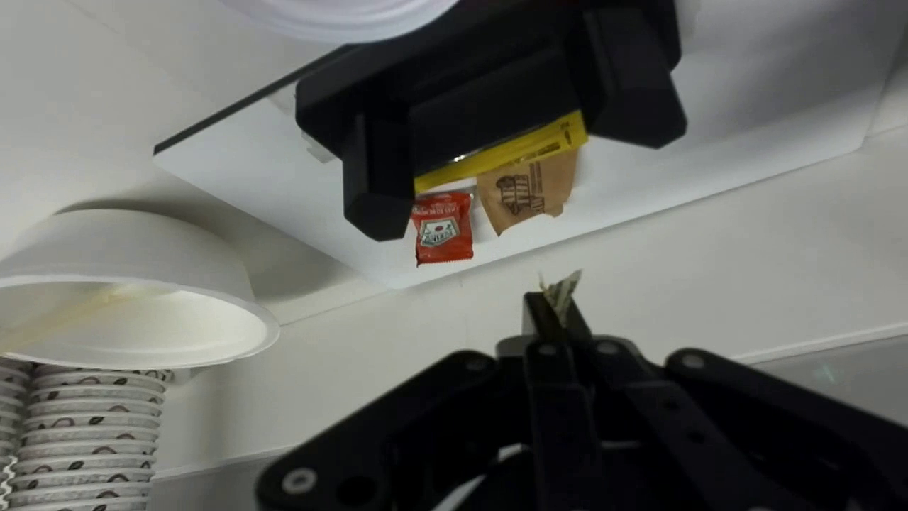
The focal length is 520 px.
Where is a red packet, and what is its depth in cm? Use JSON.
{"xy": [440, 210], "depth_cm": 26.8}
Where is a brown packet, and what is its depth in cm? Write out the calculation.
Pixel: (521, 190)
Endpoints: (484, 207), (574, 177)
Span in the image = sqrt((574 - 484)**2 + (207 - 177)**2) = 95 px
Real span ~ 4.8 cm
Depth = focal length * real span / span in the image = 520 * 4.8 / 95 = 26.3 cm
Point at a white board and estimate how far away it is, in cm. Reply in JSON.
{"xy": [783, 69], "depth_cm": 21.8}
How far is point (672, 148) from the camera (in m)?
0.259
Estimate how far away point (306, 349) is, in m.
0.418
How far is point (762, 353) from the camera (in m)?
0.272
